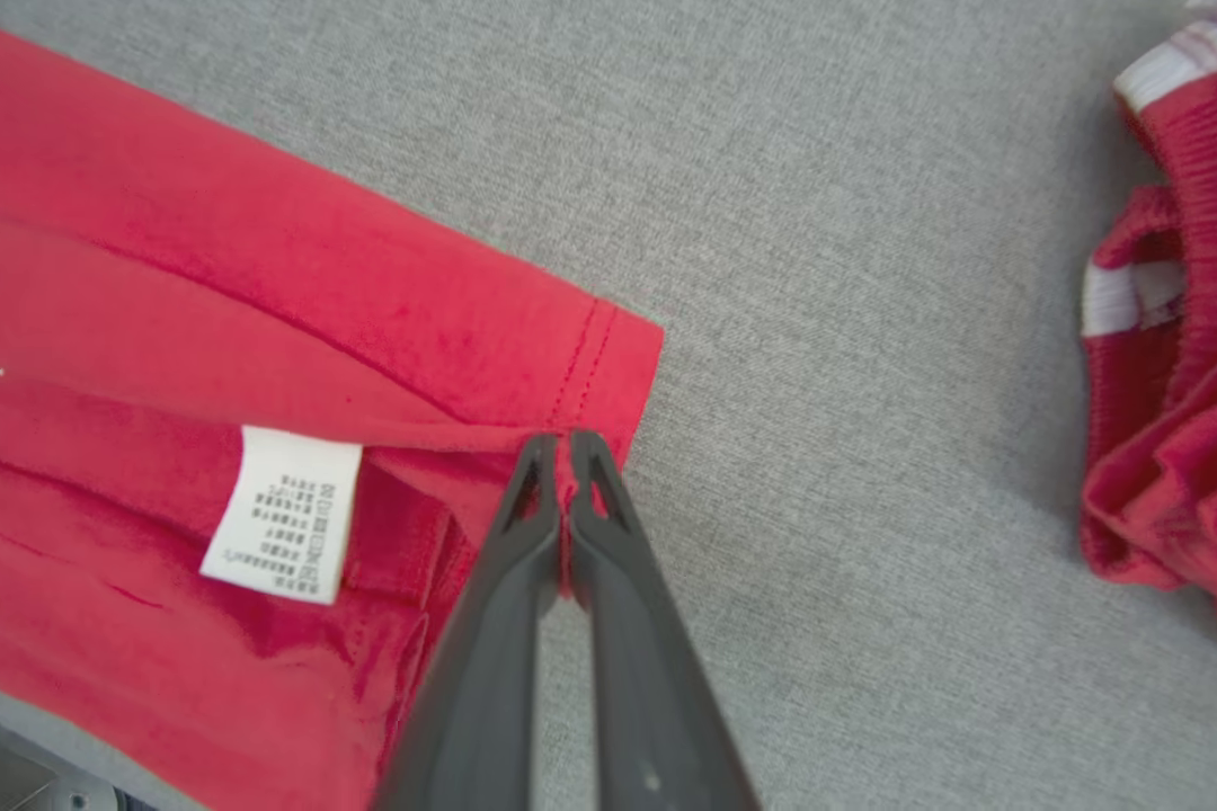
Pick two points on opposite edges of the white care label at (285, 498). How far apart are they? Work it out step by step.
True size ~ 3.1 cm
Edges: (266, 592), (299, 435)
Size in the image = sqrt((299 - 266)**2 + (592 - 435)**2) = 160 px
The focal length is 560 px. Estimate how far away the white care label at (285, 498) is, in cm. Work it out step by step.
Depth = focal length * true size / size in the image = 560 * 3.1 / 160 = 10.8 cm
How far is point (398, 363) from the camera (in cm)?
13.0
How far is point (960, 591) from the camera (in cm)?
14.5
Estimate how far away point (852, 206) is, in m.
0.142
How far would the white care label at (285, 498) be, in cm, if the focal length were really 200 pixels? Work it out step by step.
Depth = focal length * true size / size in the image = 200 * 3.1 / 160 = 3.9 cm
